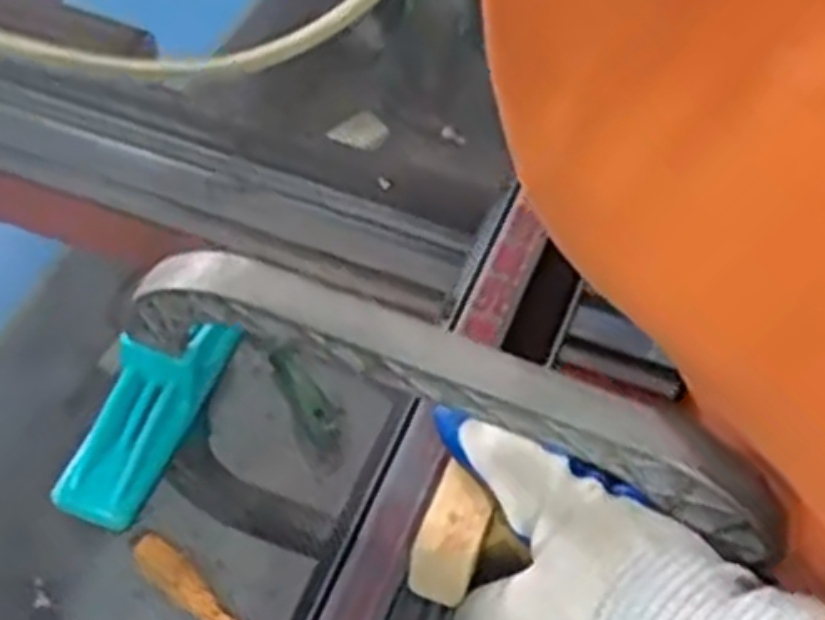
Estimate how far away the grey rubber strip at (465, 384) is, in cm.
34.4
